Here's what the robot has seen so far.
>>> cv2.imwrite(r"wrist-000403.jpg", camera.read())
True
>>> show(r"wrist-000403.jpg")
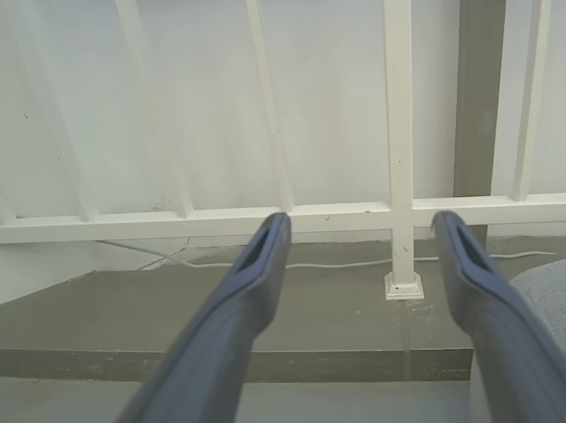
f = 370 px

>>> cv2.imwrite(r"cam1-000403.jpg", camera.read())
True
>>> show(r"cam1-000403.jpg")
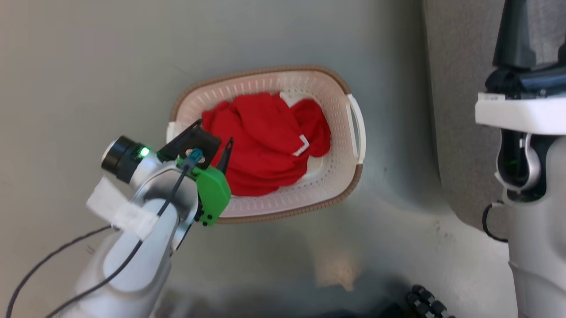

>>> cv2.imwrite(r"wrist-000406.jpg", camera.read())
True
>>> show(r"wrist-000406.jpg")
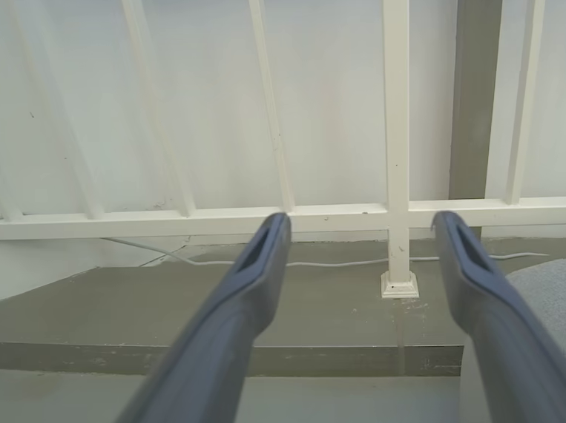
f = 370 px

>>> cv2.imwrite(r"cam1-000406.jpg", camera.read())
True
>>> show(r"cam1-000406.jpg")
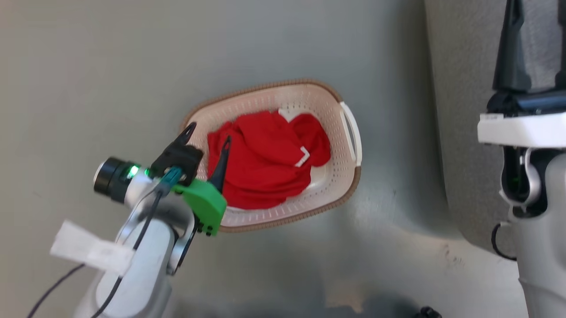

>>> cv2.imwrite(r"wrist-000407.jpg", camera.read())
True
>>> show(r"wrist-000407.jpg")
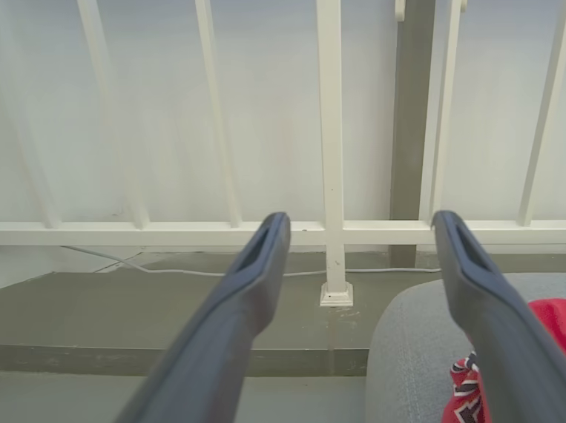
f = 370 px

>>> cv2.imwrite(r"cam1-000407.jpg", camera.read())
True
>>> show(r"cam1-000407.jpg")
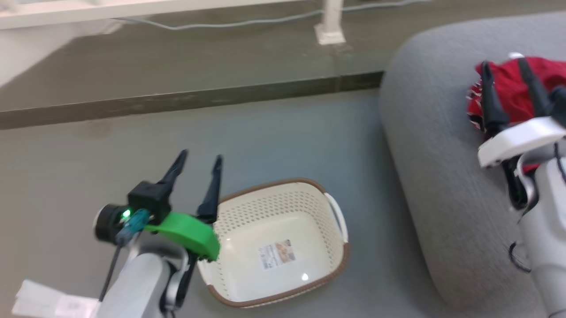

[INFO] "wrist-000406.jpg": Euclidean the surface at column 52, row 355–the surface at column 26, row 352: 5.5 centimetres.
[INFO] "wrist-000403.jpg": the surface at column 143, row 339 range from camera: 71.5 centimetres.
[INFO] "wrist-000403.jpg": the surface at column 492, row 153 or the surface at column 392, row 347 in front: The surface at column 392, row 347.
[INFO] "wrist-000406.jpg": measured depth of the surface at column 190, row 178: 98.9 centimetres.
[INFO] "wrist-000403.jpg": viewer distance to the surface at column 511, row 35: 62.3 centimetres.
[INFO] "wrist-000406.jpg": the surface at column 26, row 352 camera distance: 78.2 centimetres.
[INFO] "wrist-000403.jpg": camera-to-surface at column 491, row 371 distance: 6.5 centimetres.
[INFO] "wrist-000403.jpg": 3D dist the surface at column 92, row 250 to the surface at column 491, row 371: 102.7 centimetres.
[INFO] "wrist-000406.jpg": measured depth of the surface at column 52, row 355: 77.1 centimetres.
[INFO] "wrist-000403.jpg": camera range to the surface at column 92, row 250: 96.4 centimetres.
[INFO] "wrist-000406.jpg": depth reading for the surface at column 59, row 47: 84.0 centimetres.
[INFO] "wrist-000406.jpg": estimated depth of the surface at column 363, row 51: 75.4 centimetres.
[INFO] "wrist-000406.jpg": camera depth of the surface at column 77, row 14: 81.9 centimetres.
